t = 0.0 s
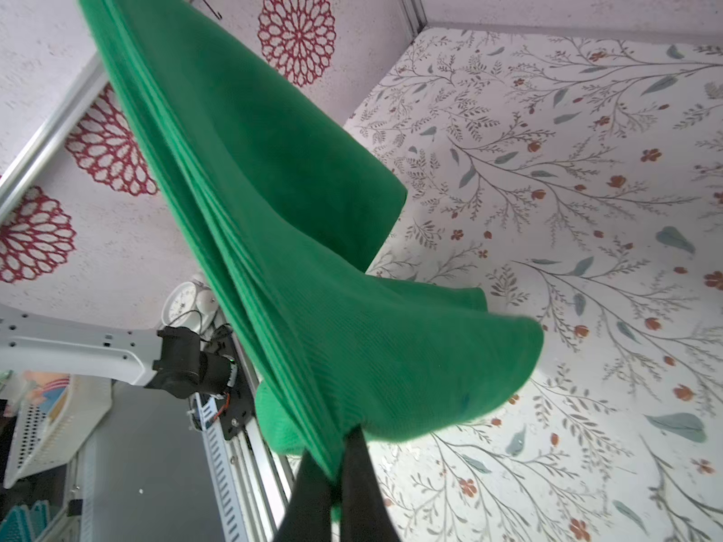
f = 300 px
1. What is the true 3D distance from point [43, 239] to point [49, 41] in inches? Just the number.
12.6
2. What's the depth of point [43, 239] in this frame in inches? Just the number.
20.5
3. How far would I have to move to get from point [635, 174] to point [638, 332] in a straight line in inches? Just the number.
6.6
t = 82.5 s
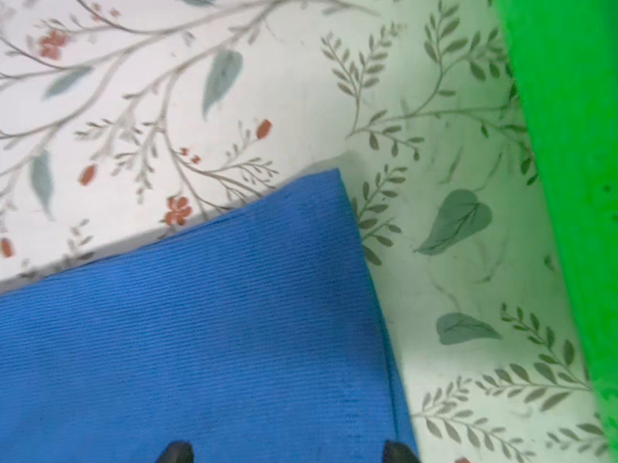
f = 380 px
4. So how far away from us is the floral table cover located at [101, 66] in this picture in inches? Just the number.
7.1
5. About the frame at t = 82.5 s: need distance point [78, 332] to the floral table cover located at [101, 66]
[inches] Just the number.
4.6
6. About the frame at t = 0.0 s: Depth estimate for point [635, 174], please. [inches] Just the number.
14.1
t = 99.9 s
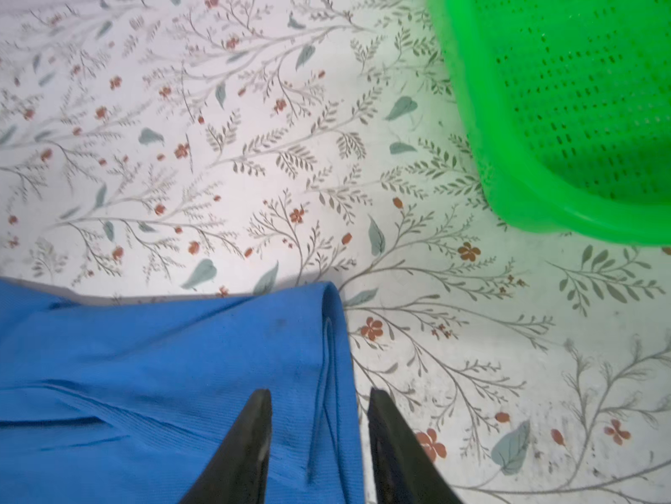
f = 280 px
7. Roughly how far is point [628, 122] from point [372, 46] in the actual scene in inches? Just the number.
8.5
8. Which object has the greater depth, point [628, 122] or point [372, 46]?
point [372, 46]
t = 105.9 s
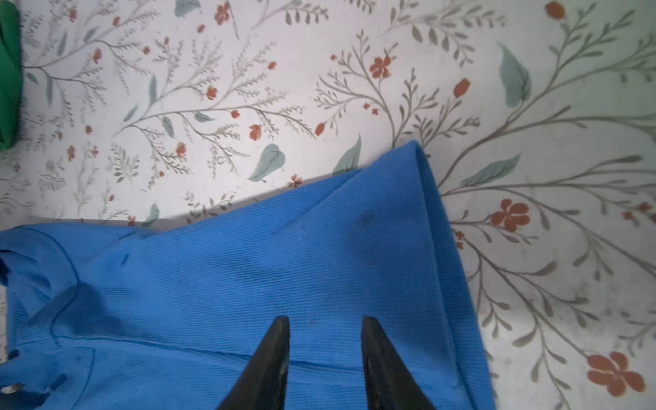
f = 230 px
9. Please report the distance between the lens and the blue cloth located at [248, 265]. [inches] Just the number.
6.3
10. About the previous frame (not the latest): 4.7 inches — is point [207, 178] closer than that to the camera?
No.
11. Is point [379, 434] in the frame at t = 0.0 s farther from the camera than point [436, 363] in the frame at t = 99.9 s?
No.
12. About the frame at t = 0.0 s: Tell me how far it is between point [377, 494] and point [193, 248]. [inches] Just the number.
2.8
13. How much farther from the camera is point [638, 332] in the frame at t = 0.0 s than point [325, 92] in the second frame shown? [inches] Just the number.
5.4
